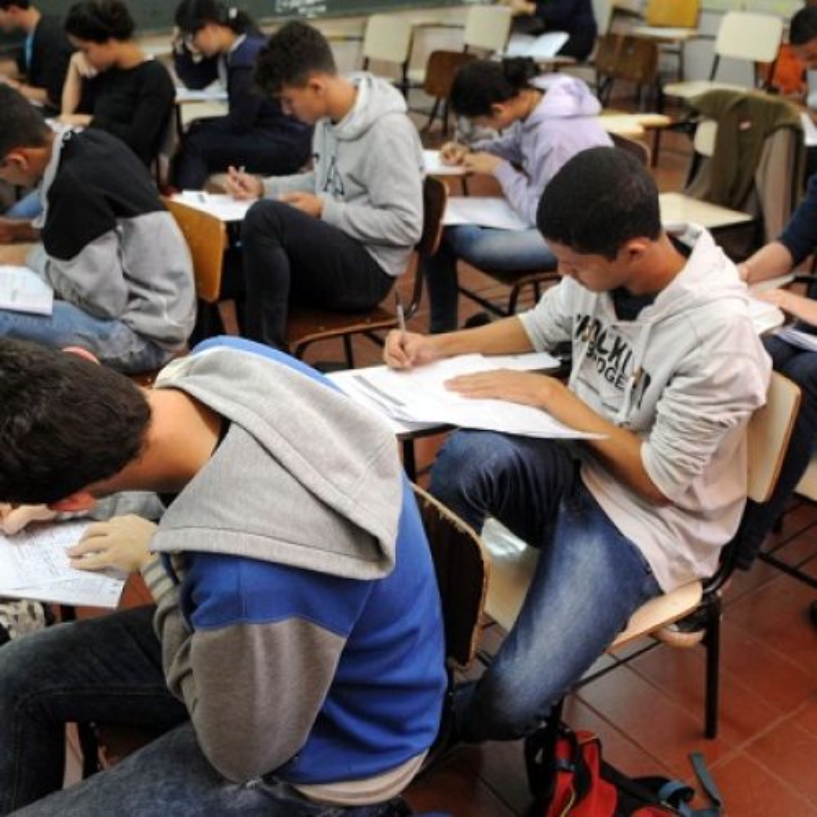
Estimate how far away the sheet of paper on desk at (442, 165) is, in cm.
311.0
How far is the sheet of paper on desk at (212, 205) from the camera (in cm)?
271.9
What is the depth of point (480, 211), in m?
2.96
